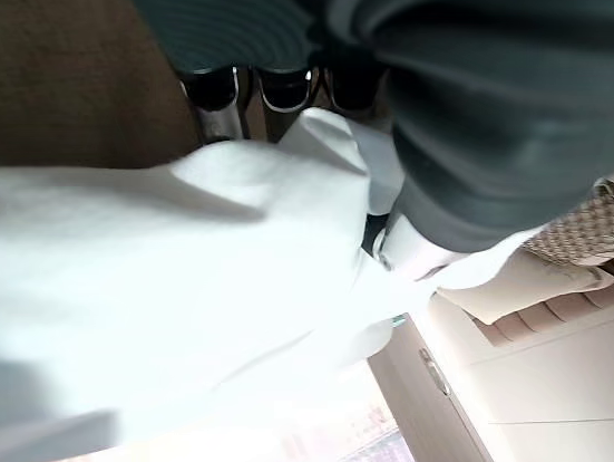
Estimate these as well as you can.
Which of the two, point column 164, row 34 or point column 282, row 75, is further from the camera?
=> Point column 282, row 75.
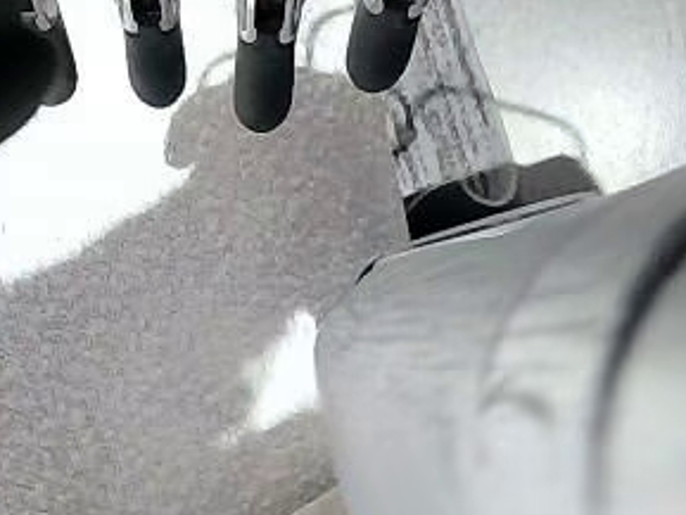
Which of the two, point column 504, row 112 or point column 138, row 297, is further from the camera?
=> Point column 504, row 112.
